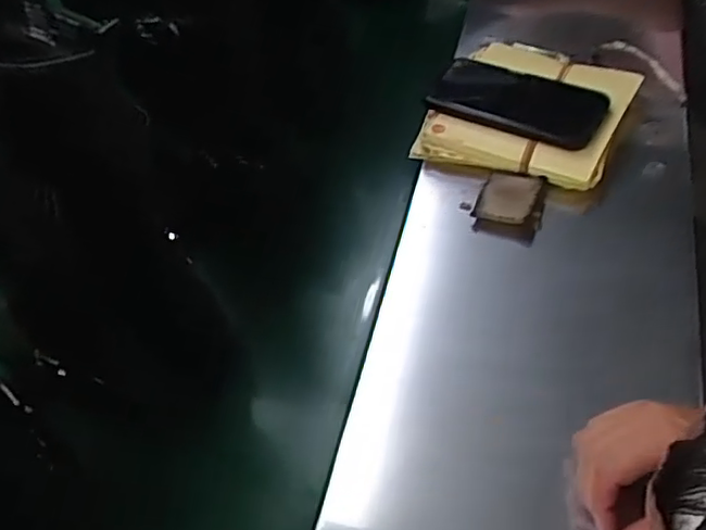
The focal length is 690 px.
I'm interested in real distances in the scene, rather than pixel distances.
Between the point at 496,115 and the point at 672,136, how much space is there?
0.674ft

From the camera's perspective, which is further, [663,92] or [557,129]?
[663,92]

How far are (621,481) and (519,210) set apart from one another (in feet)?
0.885

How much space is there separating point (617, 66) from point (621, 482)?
491 millimetres

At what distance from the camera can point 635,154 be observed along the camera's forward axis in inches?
28.70

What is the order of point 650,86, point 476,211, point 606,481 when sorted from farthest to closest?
1. point 650,86
2. point 476,211
3. point 606,481

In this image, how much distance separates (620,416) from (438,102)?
0.366 metres

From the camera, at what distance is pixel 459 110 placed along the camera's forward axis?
0.682 m

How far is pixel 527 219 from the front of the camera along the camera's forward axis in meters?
0.605

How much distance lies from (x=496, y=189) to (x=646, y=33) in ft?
1.852

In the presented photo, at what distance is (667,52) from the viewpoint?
1.052m

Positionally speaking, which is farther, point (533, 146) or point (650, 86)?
point (650, 86)

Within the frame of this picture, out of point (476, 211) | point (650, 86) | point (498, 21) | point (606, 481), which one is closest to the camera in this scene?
point (606, 481)

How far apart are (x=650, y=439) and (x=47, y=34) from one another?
0.432 metres

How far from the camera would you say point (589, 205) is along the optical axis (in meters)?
0.644

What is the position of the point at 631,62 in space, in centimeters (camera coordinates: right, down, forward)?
(29.7, -21.6, 73.6)

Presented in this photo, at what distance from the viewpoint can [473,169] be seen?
66.5 cm

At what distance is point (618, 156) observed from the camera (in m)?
0.701

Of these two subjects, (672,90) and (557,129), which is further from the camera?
(672,90)

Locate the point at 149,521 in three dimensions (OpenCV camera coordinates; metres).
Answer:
(-0.185, 0.233, 0.627)

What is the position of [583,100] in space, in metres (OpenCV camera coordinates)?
(0.227, -0.162, 0.678)

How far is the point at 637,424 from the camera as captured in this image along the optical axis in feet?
1.410

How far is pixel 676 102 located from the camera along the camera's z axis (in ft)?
2.364
